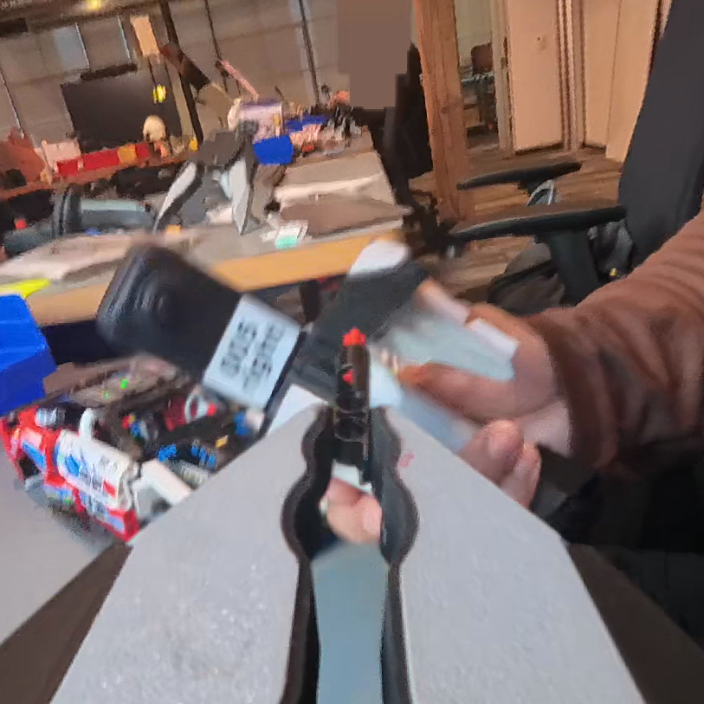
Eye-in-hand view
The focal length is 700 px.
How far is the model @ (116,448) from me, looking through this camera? 39.3 cm or so.
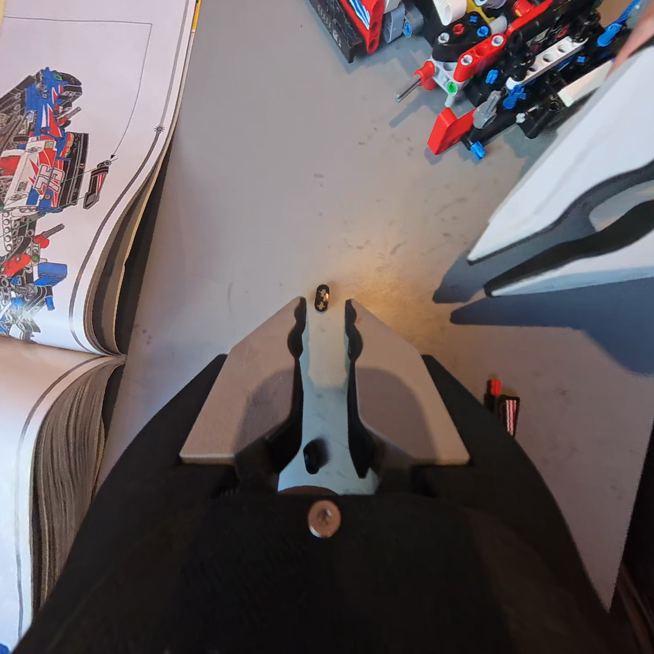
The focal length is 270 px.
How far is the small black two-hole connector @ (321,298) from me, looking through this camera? 15.2 cm or so.
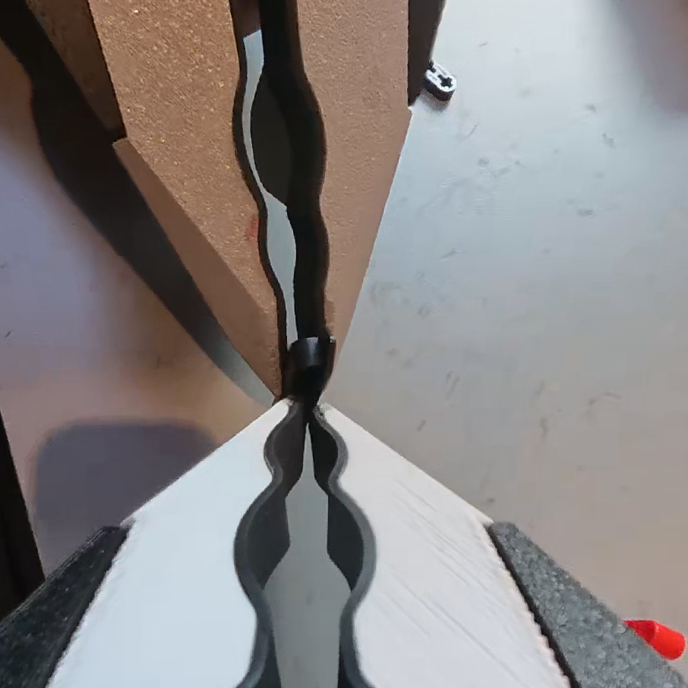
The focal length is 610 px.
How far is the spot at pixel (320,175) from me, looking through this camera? 13.8 cm or so.
